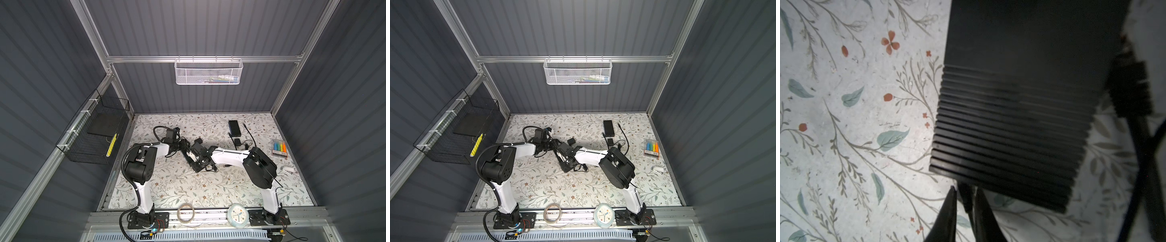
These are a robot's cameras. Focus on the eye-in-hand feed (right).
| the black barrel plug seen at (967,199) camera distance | 92 mm |
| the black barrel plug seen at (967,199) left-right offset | right by 2 mm |
